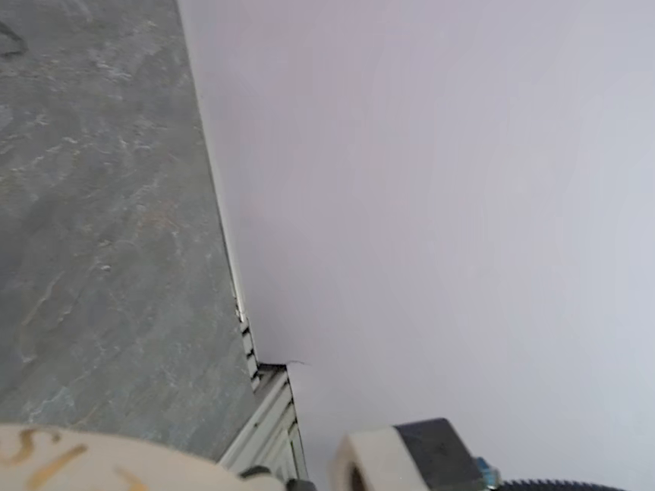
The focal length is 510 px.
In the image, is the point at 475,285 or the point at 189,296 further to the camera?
the point at 475,285

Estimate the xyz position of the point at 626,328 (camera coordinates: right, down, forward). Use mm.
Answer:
(313, 82, 585)

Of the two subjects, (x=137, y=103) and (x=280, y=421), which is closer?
(x=137, y=103)

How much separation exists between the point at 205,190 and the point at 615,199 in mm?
422

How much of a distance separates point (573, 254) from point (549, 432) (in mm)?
209

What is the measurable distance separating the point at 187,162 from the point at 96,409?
0.244m

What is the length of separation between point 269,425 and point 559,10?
0.542 m

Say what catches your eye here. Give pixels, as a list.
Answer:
- ribbon (8,490)

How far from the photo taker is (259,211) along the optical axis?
0.660 metres

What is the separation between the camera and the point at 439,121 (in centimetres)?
56.8

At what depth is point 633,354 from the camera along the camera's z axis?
0.591 m

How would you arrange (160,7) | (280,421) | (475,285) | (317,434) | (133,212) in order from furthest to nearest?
(317,434) > (280,421) > (475,285) > (160,7) > (133,212)

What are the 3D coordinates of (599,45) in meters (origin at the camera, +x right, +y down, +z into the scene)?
(0.254, -0.178, 0.510)

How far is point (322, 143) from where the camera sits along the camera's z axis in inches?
24.02

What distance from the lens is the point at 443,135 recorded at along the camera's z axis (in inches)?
22.49

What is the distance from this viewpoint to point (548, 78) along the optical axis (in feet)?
1.736

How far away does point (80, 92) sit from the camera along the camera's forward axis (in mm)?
391

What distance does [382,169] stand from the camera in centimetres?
60.0
